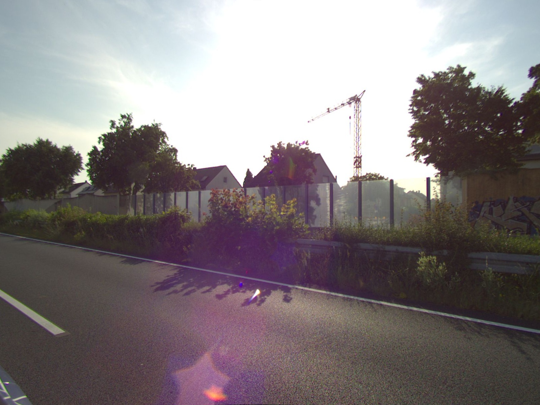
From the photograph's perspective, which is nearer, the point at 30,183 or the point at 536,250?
the point at 536,250

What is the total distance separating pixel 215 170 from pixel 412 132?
5018 cm

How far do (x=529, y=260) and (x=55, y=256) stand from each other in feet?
38.6

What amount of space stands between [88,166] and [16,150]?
1473 inches

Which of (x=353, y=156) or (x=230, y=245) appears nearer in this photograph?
(x=230, y=245)

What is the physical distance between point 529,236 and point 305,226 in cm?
460

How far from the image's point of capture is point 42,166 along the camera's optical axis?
68.2 meters

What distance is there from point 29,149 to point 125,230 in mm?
72107

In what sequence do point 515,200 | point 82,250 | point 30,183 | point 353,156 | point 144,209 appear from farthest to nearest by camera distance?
point 30,183, point 353,156, point 144,209, point 515,200, point 82,250

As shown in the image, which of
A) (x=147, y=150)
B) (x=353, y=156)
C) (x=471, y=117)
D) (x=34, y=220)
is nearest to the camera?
(x=471, y=117)

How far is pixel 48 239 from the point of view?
1640cm

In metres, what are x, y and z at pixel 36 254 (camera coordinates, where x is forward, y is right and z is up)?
(10.75, -7.64, -1.67)

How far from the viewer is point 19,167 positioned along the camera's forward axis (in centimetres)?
6535

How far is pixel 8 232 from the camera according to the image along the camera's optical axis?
21.2 metres

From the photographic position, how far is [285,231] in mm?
8297

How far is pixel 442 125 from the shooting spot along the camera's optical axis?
18.7 m

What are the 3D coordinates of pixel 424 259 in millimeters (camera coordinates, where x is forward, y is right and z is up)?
(6190, 2792, -1008)

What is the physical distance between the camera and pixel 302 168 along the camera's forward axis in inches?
1091

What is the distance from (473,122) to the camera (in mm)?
18932

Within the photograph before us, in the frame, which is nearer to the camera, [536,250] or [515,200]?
[536,250]

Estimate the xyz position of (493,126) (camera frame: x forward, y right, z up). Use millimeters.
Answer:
(19472, 12612, 4205)

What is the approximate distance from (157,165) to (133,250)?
95.3 ft

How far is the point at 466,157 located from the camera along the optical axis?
2009 cm
